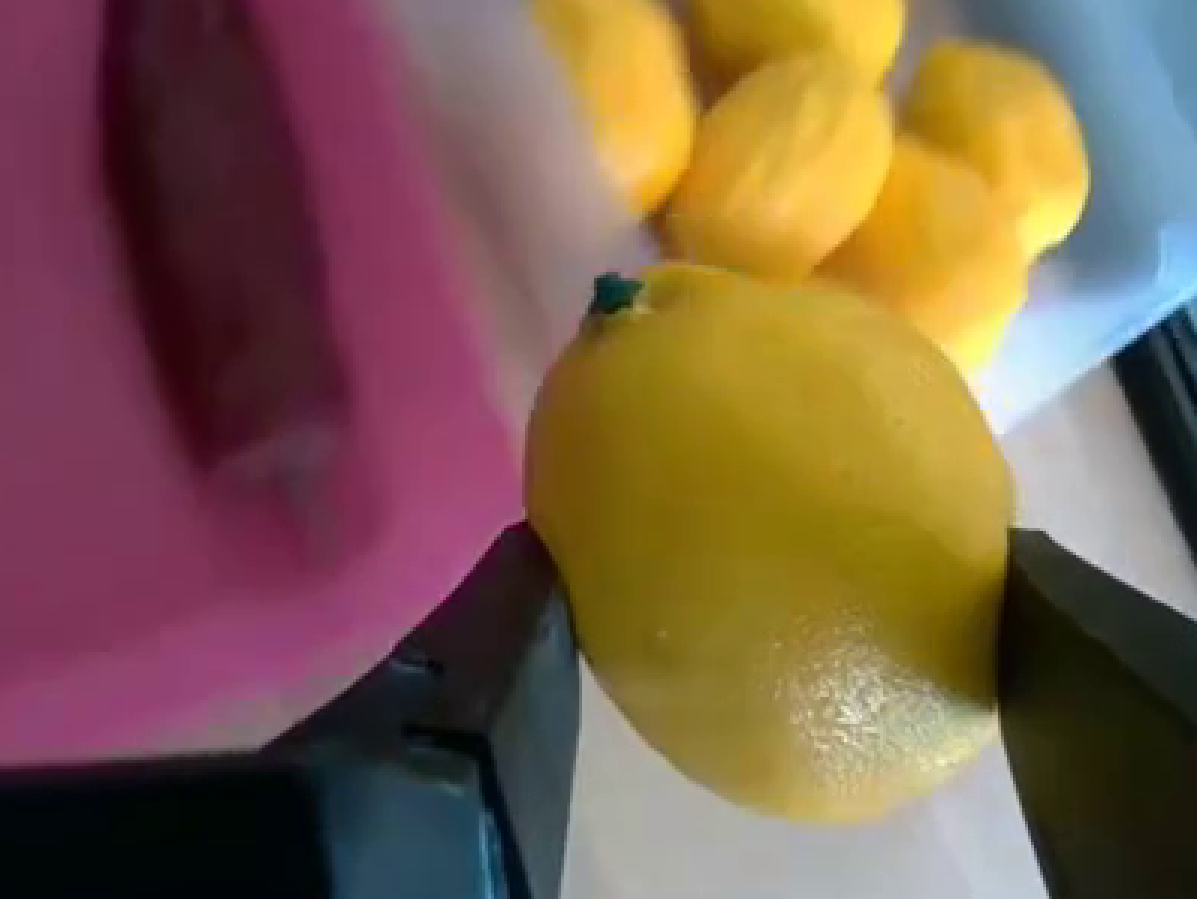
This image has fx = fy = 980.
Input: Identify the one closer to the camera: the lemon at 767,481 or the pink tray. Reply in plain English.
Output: Going with the lemon.
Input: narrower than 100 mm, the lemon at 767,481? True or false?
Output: True
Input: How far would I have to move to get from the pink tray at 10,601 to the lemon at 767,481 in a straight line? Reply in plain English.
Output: Around 175 mm, point to point.
